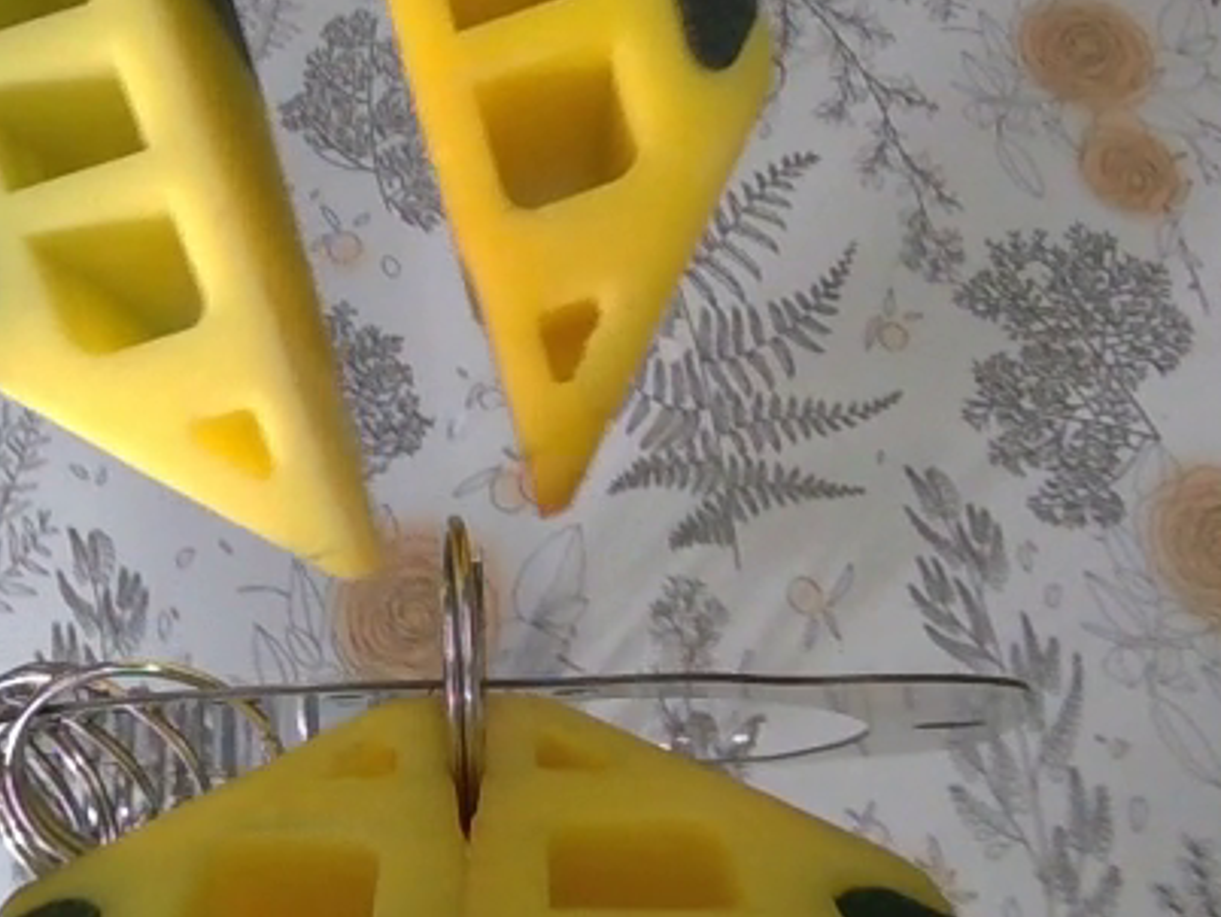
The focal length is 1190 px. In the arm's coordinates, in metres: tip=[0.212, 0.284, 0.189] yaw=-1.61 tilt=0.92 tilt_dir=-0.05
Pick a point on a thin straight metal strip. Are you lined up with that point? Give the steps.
Thin straight metal strip: at (776, 690)
Going straight down, the gripper lands at: (441, 868)
Error right in the picture: about 0.076 m
Error up in the picture: about 0.035 m
Picture right, in the arm's axes = (cos(yaw), sin(yaw)) = (cos(-1.61), sin(-1.61)) = (-0.039, -0.999)
Picture up, in the arm's axes = (-sin(yaw), cos(yaw)) = (0.999, -0.039)
Move = error right * picture right + error up * picture up = 0.076 * (-0.039, -0.999) + 0.035 * (0.999, -0.039) = (0.032, -0.077) m
New position = tip + move = (0.212, 0.284) + (0.032, -0.077) = (0.244, 0.207) m
Length of the move = sqrt(0.032^2 + (-0.077)^2) = 0.083 m
Lined up (within 0.02 m)? 0.083 >= 0.02, so no
